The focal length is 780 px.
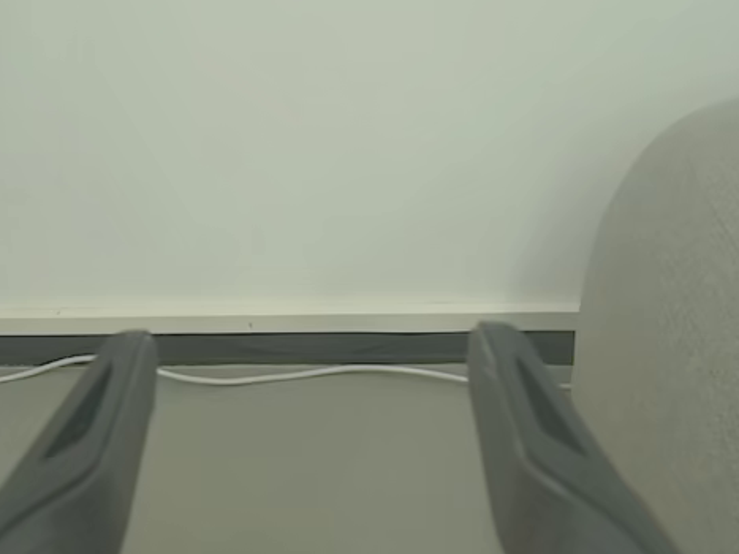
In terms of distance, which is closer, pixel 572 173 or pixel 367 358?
pixel 572 173

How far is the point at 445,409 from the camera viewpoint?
75.0 centimetres

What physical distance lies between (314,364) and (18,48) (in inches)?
16.17

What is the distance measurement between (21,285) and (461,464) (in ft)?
1.58

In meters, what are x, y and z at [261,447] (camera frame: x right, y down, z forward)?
(-0.103, 0.160, 0.727)

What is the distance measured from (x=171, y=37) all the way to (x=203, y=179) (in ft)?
0.44

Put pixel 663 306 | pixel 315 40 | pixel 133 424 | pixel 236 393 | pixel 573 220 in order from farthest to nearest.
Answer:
pixel 236 393, pixel 573 220, pixel 315 40, pixel 663 306, pixel 133 424

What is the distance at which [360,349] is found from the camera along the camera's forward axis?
0.80m

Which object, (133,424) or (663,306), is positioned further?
(663,306)

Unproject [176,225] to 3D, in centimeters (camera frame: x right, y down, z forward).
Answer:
(-18.6, -4.9, 73.1)

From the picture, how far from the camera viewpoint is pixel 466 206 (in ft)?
2.29

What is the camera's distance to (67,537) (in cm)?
7.7

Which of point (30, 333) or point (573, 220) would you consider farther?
point (30, 333)

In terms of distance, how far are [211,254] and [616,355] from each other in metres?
0.42

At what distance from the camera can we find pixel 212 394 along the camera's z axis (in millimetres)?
789

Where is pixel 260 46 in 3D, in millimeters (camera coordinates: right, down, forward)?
(-89, -184, 617)

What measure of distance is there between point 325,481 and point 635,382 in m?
0.35

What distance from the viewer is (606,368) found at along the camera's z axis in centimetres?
47.7

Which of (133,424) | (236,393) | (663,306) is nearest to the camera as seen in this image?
(133,424)

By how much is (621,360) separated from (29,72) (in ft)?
1.71

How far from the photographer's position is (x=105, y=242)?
0.75m

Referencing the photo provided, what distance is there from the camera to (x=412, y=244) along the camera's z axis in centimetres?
72.9

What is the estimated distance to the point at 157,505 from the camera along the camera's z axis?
67.6 cm
